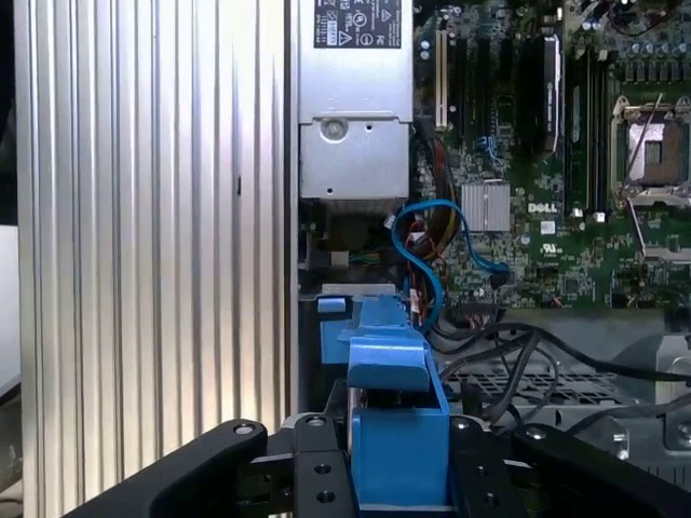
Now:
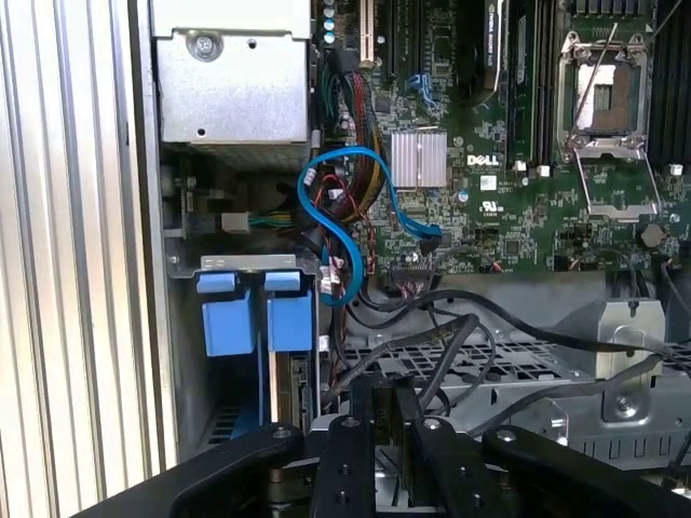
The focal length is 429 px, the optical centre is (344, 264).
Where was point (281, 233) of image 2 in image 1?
[369, 268]
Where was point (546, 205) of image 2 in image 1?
[603, 247]
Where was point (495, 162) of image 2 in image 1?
[553, 209]
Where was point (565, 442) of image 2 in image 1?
[624, 457]
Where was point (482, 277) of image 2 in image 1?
[543, 312]
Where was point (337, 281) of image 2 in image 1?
[417, 310]
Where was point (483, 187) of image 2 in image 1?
[543, 231]
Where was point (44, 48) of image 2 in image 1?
[182, 120]
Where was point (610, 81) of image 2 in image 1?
[660, 137]
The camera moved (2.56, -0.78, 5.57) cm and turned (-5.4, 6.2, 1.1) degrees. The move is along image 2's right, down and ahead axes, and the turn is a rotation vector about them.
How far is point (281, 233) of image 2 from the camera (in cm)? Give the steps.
Same point in image 1: (369, 268)
Lens distortion: small
With the camera's turn undone = (369, 268) rotated by (5.4, -6.2, -1.1) degrees = (322, 227)
Shift in x = 322 - 281 = 41 px
Pixels from centre = 322 - 344 = -22 px
Depth = (focal length · move right - pixels from centre · move ahead) / shift = (429 · 2.56 - (-22) · 5.57) / 41 = (1098.24 - (-122.54)) / 41 = 1220.78 / 41 = 29.8 cm
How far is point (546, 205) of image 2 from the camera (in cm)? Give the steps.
Same point in image 1: (603, 247)
Lens distortion: small
With the camera's turn undone = (603, 247) rotated by (5.4, -6.2, -1.1) degrees = (544, 204)
Shift in x = 544 - 546 = -2 px, too small to triangulate
Estimated depth ≈ 35.5 cm
